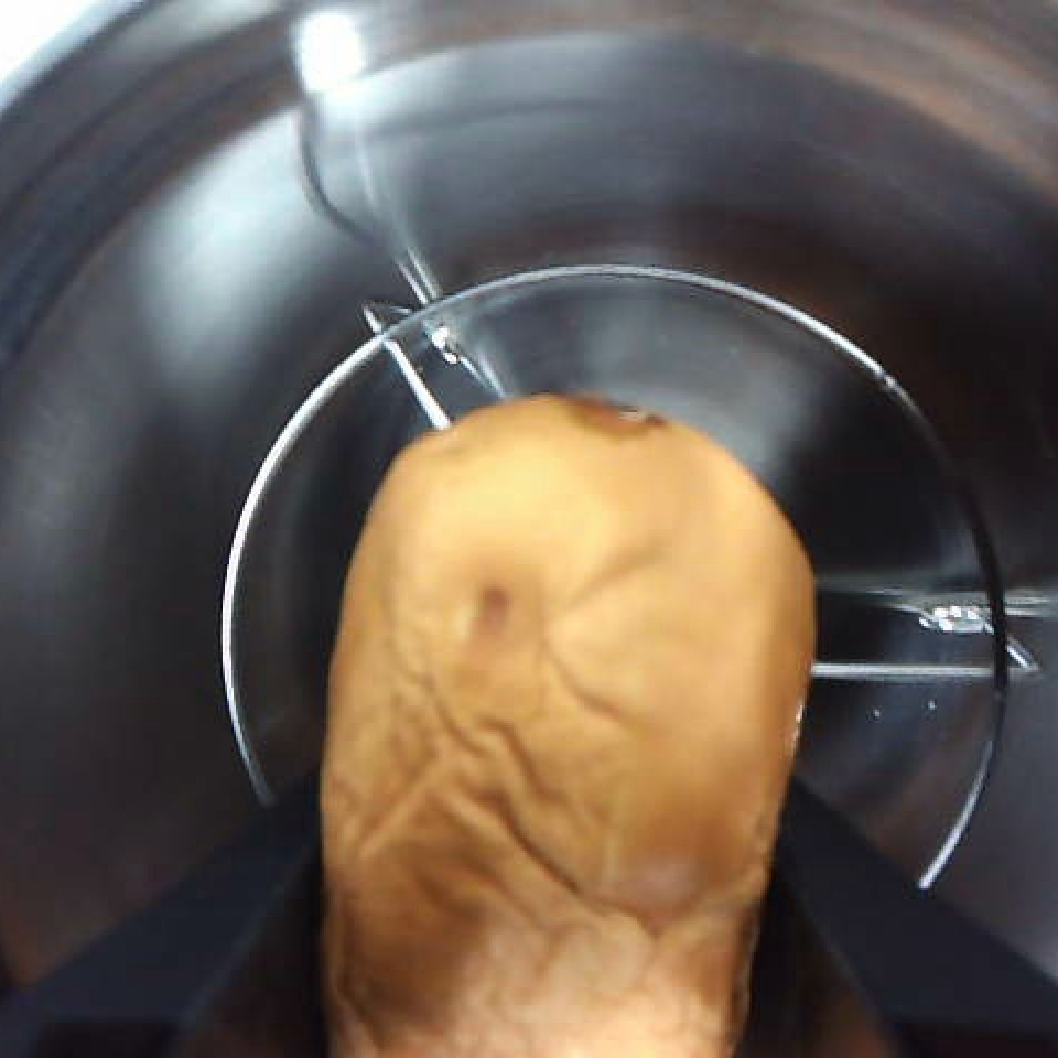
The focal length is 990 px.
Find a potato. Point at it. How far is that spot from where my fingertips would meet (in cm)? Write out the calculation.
Where the fingertips would meet: pixel (539, 764), depth ~ 12.3 cm
Potato: pixel (574, 655), depth ~ 8.0 cm
Ahead = object depth - fingertip depth = 8.0 - 12.3 = -4.3 cm
Right of the fingertips ~ 0.2 cm
Down from the fingertips ~ -1.9 cm
Straight-line distance = sqrt(ahead**2 + right**2 + down**2) = sqrt((-4.3)**2 + 0.2**2 + (-1.9)**2) = 4.7 cm
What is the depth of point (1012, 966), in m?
0.073
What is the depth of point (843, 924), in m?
0.078
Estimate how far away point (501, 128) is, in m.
0.156
